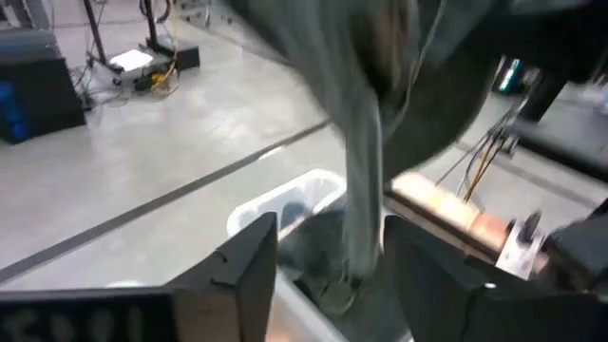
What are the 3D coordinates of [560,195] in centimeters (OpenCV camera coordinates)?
(182.8, 15.2, 218.5)

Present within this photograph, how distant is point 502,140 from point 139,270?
59.01 inches

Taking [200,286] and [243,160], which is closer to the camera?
[200,286]

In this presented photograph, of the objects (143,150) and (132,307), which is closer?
(132,307)

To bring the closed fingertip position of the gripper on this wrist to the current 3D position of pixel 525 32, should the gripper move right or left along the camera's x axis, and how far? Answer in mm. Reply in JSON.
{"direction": "right", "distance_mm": 114}

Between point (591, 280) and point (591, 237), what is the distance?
57 mm

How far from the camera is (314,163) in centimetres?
219.5

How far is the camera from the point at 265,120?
8.524 feet

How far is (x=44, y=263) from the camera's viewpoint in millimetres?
1369

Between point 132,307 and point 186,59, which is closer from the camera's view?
point 132,307

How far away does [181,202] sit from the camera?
1.750m

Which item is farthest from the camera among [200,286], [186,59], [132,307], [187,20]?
[187,20]

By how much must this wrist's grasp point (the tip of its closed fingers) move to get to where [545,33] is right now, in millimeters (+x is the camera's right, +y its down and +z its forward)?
(125, -98, 62)

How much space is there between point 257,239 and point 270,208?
35.6 centimetres

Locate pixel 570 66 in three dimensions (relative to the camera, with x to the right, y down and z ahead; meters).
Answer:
(0.154, -0.063, 0.178)

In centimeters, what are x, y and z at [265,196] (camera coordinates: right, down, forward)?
(-5.7, 3.1, 42.7)

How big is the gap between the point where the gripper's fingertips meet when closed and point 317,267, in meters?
0.351

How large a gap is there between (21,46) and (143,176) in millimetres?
1101

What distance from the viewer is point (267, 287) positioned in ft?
0.287

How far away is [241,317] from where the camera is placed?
0.064 meters

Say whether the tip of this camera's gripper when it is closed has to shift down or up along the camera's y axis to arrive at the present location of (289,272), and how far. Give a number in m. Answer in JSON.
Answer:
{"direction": "down", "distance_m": 0.121}

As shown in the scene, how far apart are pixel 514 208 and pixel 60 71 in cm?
309.3

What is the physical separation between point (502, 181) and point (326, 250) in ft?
7.413

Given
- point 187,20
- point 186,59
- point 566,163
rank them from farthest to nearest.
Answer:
point 187,20 > point 186,59 > point 566,163

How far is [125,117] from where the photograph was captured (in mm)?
2380

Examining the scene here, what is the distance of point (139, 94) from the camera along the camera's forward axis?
2.682 m

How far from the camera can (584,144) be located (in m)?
0.674
